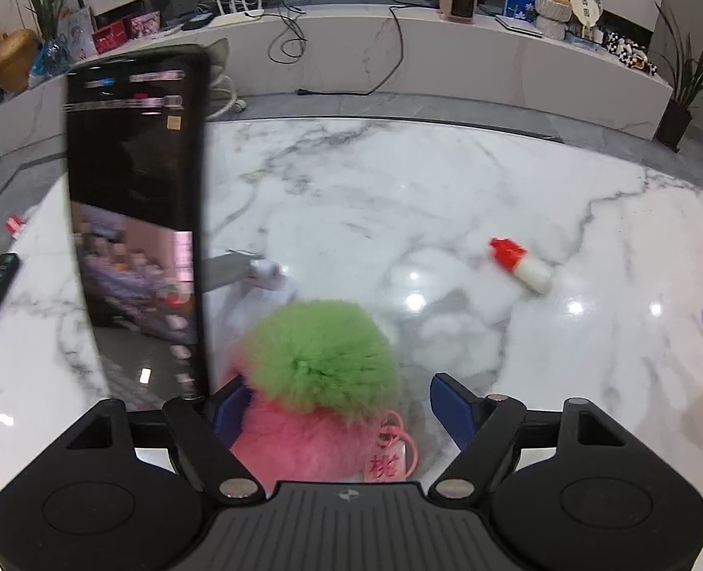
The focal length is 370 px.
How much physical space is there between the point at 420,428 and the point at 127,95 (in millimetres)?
190

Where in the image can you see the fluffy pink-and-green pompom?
(319, 384)

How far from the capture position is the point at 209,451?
0.071 meters

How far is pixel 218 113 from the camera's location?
3.505 ft

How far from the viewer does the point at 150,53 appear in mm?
76

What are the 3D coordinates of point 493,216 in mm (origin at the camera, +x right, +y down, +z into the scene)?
(110, -54, 268)

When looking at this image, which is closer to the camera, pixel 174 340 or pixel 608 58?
pixel 174 340

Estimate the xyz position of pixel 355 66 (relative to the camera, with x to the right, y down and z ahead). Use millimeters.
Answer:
(17, -785, 1155)

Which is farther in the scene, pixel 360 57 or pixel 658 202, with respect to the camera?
pixel 360 57

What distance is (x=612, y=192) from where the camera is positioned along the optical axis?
0.294m

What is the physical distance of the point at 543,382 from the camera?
19.0cm

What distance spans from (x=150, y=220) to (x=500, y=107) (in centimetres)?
142.9

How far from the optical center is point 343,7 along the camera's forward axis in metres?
1.096

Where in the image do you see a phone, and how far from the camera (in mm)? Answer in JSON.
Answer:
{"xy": [139, 221], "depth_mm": 100}

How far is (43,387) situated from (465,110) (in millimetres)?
1365

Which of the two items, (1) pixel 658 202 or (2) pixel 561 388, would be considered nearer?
(2) pixel 561 388

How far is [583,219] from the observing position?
0.270 m

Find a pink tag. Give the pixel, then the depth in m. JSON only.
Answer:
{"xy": [386, 463], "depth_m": 0.163}

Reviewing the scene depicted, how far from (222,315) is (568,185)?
0.315m

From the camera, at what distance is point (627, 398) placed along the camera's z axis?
0.584ft
